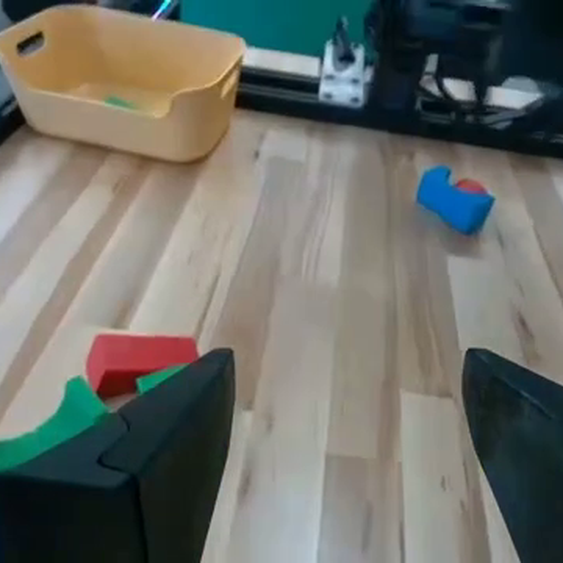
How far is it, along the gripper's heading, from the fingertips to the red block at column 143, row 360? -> ~6.4 in.
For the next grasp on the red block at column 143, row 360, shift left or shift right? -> Left.
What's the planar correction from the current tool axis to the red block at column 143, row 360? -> Left 4.2 in / down 3.3 in.
